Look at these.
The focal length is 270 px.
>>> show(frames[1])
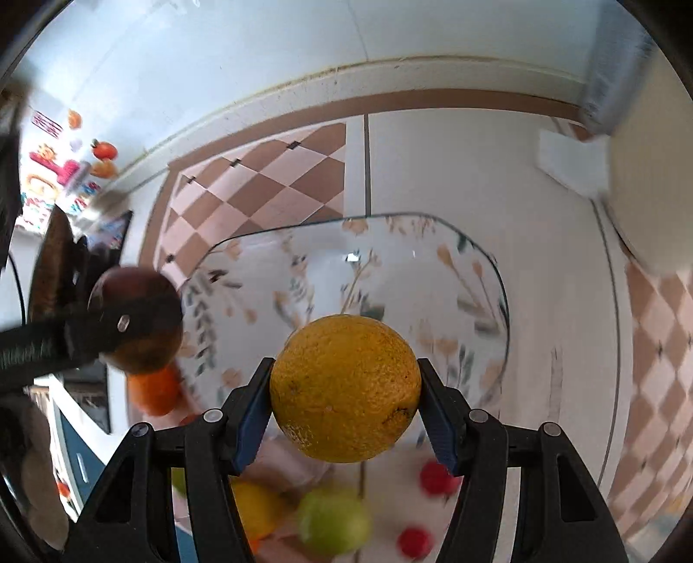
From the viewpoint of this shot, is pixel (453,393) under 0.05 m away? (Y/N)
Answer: N
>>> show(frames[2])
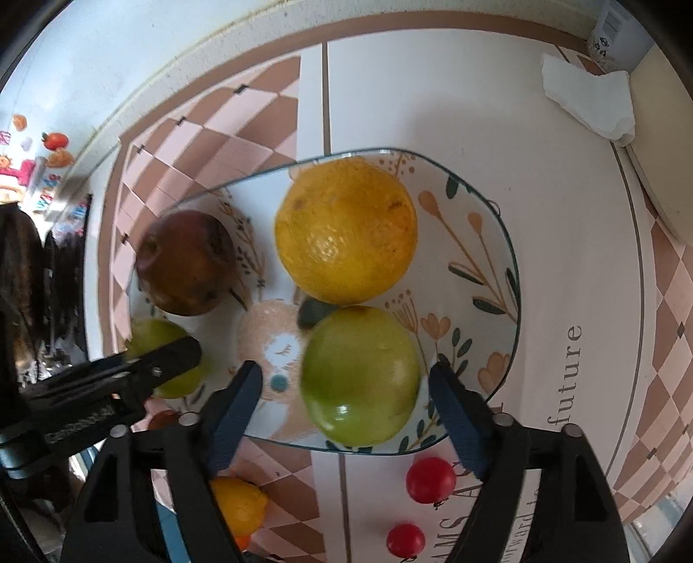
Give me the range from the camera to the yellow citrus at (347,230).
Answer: 0.088 m
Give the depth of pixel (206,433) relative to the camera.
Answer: 0.065 m
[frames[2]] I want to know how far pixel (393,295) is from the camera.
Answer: 0.141 m
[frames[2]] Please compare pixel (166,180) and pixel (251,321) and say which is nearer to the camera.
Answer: Pixel (251,321)
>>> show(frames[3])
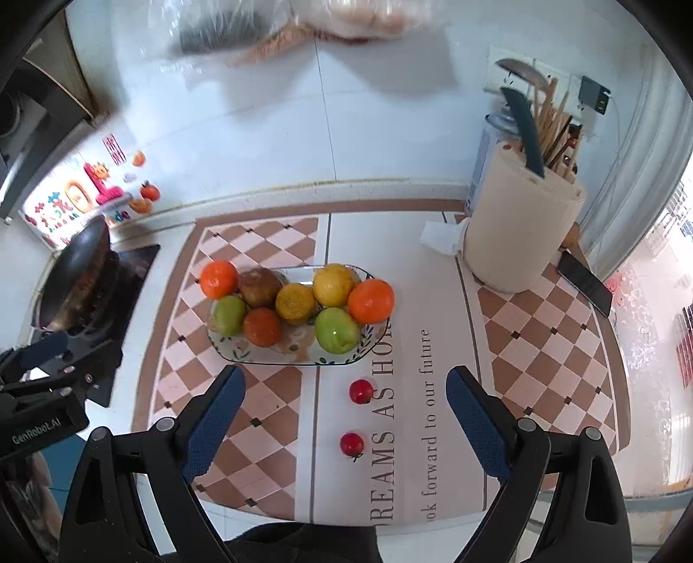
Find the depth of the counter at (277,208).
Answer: 0.542 m
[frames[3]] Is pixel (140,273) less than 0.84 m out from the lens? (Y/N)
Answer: Y
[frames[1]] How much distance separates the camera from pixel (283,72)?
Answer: 0.211 m
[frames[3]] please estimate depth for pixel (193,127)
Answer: 0.368 m
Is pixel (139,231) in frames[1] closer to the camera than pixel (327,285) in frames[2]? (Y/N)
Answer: N
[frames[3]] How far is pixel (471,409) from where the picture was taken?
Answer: 0.085 m
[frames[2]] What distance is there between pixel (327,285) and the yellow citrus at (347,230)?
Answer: 0.024 m
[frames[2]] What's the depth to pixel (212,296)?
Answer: 0.140 m
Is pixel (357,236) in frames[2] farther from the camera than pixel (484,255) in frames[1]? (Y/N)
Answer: N
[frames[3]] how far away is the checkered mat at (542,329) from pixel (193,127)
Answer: 0.709 m
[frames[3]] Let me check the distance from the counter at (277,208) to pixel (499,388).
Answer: 0.532 m
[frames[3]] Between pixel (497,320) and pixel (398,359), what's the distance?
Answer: 0.172 m
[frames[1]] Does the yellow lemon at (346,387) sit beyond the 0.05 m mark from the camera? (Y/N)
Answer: Y
